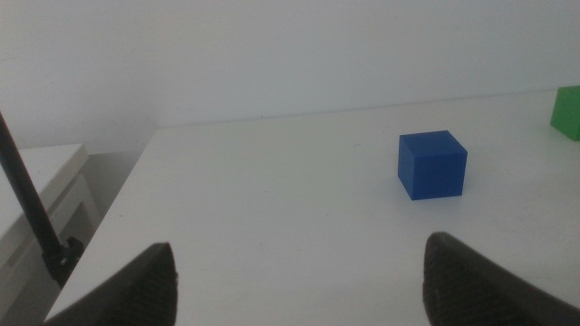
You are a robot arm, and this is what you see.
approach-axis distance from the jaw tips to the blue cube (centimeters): 25.7
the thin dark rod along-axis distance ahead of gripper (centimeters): 27.9
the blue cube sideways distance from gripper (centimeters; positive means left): -12.8
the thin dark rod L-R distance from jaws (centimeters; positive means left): +27.5
